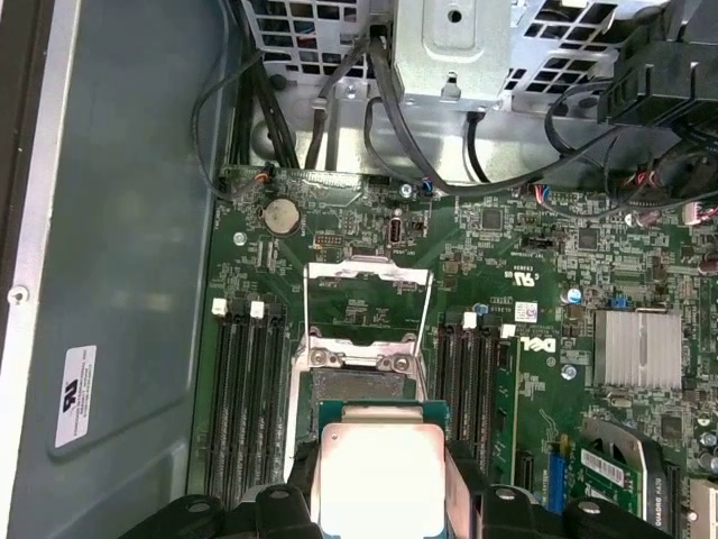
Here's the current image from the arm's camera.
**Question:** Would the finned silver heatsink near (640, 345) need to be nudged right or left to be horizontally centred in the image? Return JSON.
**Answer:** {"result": "left"}

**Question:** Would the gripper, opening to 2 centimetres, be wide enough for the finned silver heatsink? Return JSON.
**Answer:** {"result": false}

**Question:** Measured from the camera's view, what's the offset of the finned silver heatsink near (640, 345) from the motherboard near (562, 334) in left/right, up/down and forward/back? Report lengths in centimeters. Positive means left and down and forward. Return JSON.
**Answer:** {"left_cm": -3.8, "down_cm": 0.5, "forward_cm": -1.1}

